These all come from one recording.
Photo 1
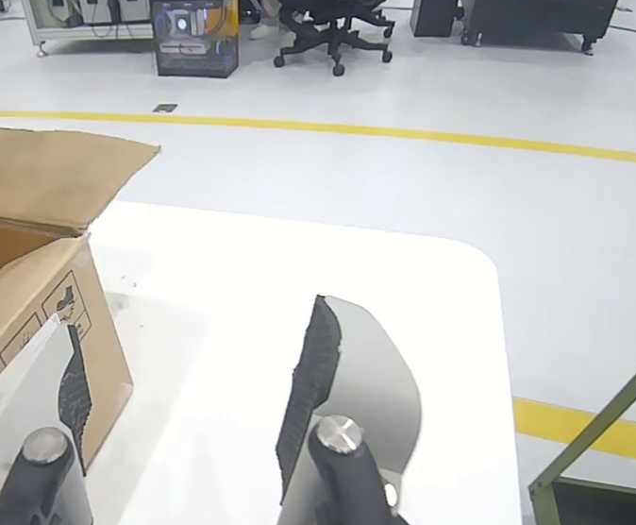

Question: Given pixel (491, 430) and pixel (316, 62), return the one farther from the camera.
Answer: pixel (316, 62)

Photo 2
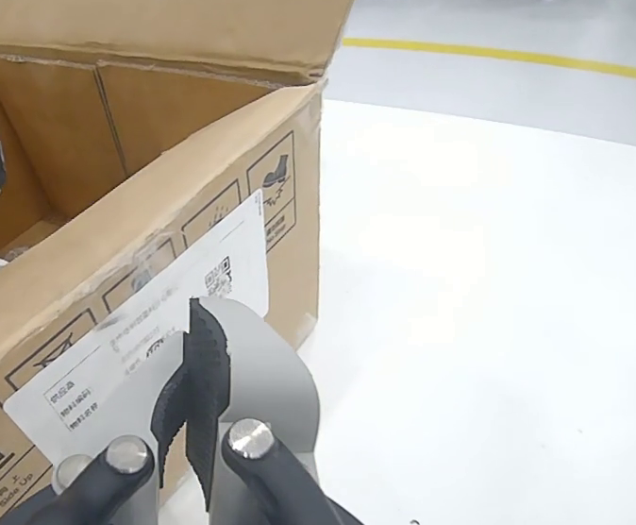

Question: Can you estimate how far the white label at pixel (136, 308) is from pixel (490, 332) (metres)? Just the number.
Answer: 0.24

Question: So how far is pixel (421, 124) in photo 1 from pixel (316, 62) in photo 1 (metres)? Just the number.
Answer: 1.00

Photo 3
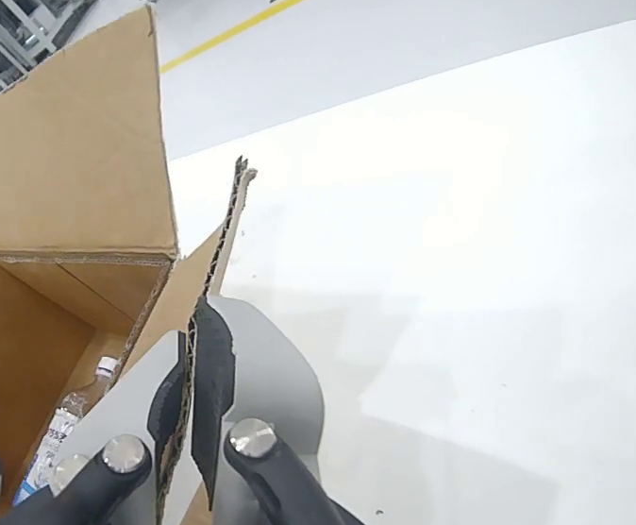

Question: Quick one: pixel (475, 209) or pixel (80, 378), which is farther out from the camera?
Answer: pixel (80, 378)

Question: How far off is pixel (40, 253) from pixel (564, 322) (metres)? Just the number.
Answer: 0.37

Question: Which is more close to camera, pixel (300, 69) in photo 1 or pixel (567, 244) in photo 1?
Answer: pixel (567, 244) in photo 1

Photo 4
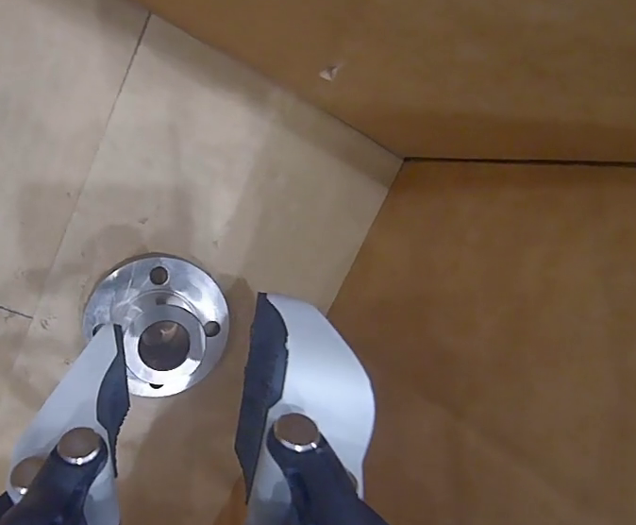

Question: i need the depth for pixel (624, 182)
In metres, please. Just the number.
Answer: 0.13

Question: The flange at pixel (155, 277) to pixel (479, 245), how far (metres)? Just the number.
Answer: 0.11

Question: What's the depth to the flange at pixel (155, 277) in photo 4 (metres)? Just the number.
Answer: 0.16

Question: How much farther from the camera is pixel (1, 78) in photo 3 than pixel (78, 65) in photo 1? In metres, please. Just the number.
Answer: 1.05

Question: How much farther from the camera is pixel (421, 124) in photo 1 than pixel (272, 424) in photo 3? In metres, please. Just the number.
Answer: 2.29

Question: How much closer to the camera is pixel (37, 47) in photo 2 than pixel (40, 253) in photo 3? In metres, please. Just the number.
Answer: 0.04

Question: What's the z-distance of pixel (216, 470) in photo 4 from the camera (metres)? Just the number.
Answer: 0.19

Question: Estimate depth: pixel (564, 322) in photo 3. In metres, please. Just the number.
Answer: 0.30

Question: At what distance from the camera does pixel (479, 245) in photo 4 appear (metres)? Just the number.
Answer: 0.15

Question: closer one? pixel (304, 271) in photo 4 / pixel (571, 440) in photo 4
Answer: pixel (571, 440) in photo 4

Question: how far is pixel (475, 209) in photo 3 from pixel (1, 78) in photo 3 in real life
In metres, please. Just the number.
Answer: 5.19

